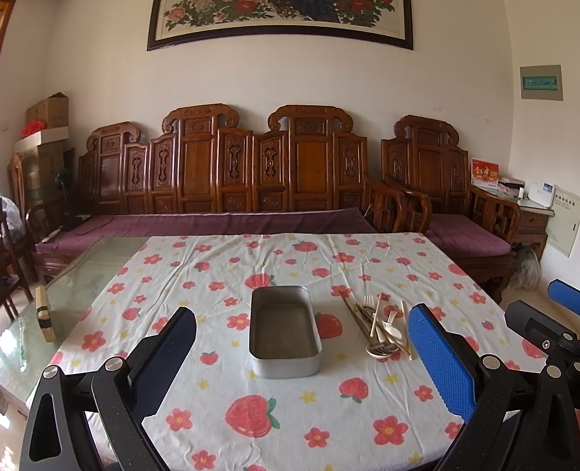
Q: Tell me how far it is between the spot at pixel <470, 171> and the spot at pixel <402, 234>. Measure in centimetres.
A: It comes to 114.0 cm.
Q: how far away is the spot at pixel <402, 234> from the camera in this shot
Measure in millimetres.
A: The spot at pixel <402, 234> sits about 981 mm away.
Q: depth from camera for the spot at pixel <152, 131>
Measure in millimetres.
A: About 1507 mm from the camera.
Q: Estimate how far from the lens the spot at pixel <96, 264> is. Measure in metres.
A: Roughly 0.729 m.
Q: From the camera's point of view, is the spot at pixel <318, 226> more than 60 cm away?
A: Yes.
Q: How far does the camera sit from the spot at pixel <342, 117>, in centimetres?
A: It's roughly 147.2 cm from the lens.
